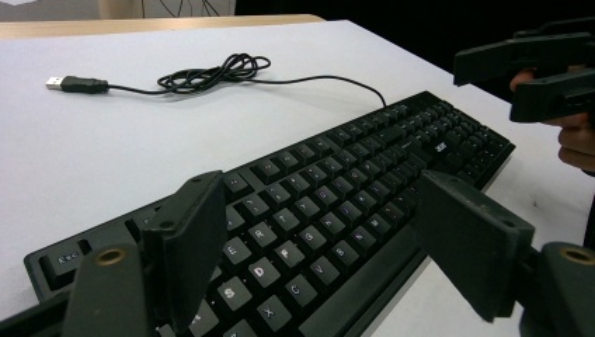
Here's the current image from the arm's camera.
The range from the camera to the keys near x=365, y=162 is 0.250m.
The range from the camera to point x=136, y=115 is 0.261m.
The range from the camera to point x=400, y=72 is 0.488m.
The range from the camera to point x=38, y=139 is 0.216m.
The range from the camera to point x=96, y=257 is 0.063m.
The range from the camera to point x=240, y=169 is 0.213m.
